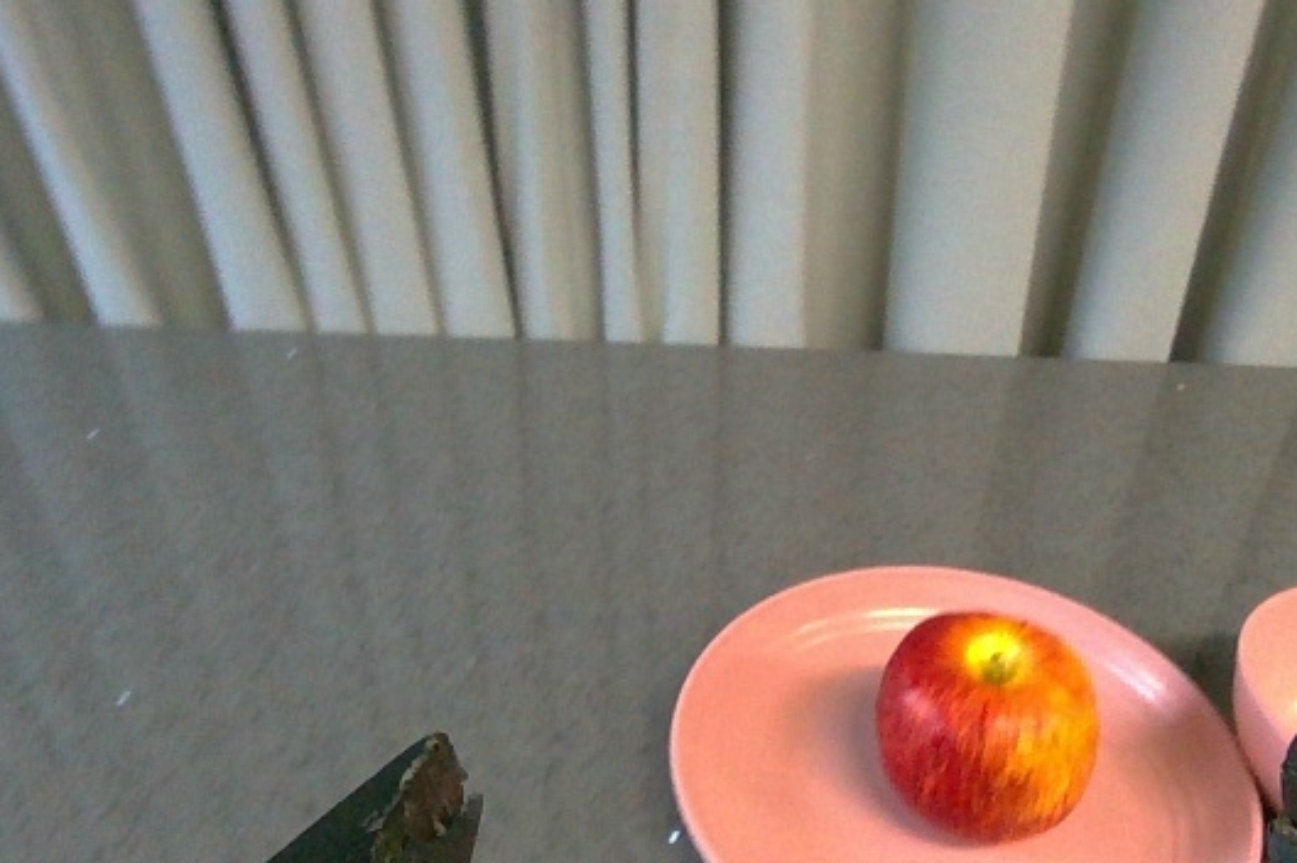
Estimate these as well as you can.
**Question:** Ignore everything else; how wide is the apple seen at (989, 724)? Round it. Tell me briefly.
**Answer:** The apple seen at (989, 724) has a width of 7 cm.

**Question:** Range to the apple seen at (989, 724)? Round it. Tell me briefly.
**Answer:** The estimated depth of the apple seen at (989, 724) from the camera is 29 cm.

